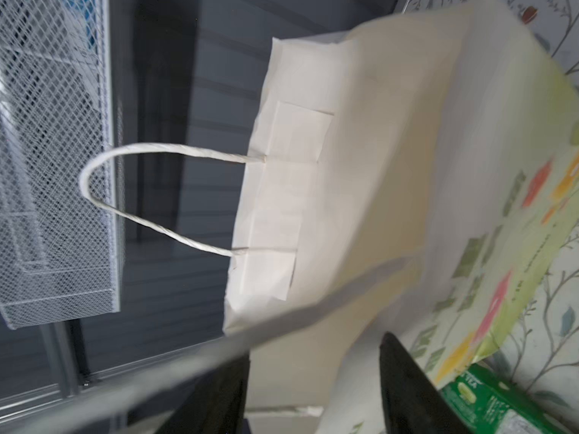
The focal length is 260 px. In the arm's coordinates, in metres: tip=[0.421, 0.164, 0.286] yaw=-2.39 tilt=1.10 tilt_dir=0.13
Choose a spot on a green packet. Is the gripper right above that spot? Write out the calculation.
Green packet: pixel (493, 408)
Where the gripper would land: (556, 271)
Error right in the image ≈ -0.047 m
Error up in the image ≈ -0.128 m
Image right, in the arm's axes = (cos(yaw), sin(yaw)) = (cos(-2.39), sin(-2.39)) = (-0.731, -0.683)
Image up, in the arm's axes = (-sin(yaw), cos(yaw)) = (0.683, -0.731)
Move = error right · image right + error up · image up = -0.047 · (-0.731, -0.683) + (-0.128) · (0.683, -0.731) = (-0.053, 0.126) m
Target = tip + move = (0.421, 0.164) + (-0.053, 0.126) = (0.368, 0.290) m
Length of the move = √((-0.053)² + 0.126²) = 0.137 m
Lined up (within 0.02 m)? 0.137 ≥ 0.02, so no
